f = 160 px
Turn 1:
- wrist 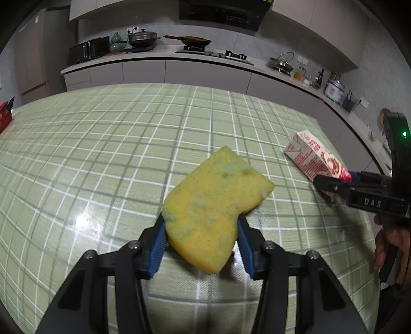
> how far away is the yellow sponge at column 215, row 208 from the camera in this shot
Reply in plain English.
Approximately 111 mm.
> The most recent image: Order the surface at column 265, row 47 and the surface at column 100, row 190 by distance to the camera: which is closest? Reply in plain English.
It's the surface at column 100, row 190.
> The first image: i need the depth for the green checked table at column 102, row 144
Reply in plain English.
About 178 mm from the camera.
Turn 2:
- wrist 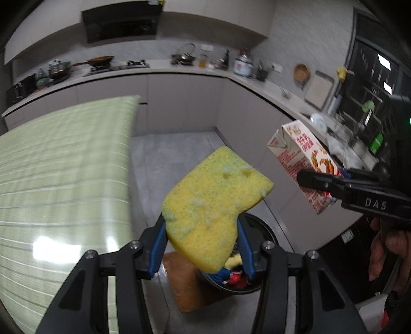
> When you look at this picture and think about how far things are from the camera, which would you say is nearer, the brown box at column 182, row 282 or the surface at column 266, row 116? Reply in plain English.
The brown box at column 182, row 282 is the nearer one.
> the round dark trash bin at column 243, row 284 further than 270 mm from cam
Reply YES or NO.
YES
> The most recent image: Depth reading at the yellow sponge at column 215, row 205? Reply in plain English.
Approximately 102 mm.
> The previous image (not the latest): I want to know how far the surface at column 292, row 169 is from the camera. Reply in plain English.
That's 194 mm.
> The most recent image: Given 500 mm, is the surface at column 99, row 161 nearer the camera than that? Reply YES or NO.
YES
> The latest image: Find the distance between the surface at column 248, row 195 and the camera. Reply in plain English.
Maybe 112 mm.
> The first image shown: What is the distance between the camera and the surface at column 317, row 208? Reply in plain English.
The depth is 156 mm.
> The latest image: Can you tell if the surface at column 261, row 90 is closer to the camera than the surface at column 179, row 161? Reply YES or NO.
YES
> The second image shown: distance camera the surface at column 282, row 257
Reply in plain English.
Maybe 61 mm.
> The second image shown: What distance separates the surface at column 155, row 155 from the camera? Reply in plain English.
Close to 1553 mm.
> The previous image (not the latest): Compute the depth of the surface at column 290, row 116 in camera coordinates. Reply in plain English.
The surface at column 290, row 116 sits about 312 mm away.
